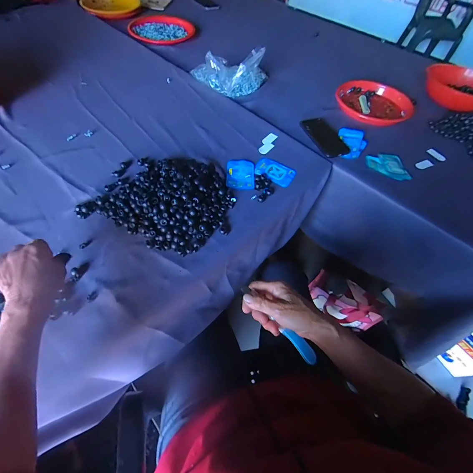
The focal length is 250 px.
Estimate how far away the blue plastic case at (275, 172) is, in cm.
61.2
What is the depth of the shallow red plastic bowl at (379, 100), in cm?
80.7
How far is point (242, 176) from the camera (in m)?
0.590
